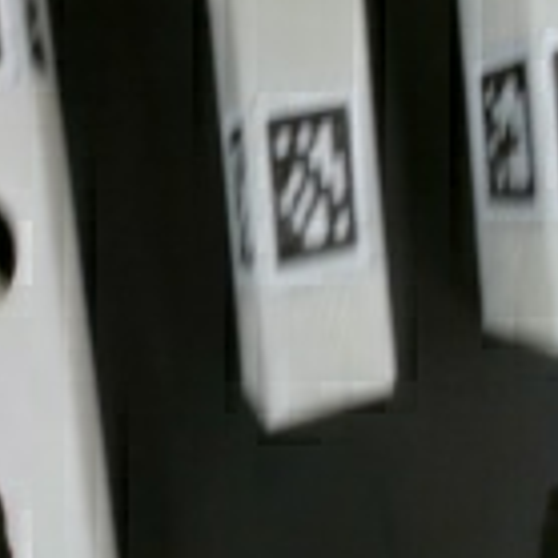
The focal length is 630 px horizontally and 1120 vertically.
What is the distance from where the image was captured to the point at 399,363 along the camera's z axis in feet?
0.590

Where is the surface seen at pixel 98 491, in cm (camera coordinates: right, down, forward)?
(-4.4, 2.9, 15.5)

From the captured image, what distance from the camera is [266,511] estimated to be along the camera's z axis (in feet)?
0.578

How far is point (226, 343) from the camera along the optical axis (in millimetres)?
172

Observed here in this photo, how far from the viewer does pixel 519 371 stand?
7.29 inches

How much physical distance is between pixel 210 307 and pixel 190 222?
0.046ft

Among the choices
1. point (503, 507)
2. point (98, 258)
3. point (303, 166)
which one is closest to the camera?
point (303, 166)

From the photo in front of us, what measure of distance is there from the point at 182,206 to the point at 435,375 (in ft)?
0.246

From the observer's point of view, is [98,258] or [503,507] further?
[503,507]

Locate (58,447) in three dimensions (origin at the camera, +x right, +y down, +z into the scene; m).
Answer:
(-0.049, 0.021, 0.139)

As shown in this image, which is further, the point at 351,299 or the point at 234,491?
the point at 234,491

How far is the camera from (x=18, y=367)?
13.7 cm

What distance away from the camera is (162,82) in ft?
0.545

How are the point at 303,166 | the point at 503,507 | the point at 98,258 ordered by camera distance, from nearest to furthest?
the point at 303,166 → the point at 98,258 → the point at 503,507

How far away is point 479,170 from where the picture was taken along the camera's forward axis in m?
0.180

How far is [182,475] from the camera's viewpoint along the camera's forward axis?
0.172 metres

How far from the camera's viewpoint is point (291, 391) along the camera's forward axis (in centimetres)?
14.4

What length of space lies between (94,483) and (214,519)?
1.42 inches

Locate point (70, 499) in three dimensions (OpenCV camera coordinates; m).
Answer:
(-0.046, 0.028, 0.140)

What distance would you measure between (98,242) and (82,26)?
1.28 inches

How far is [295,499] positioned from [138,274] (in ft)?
0.181

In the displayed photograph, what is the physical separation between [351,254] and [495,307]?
55 mm
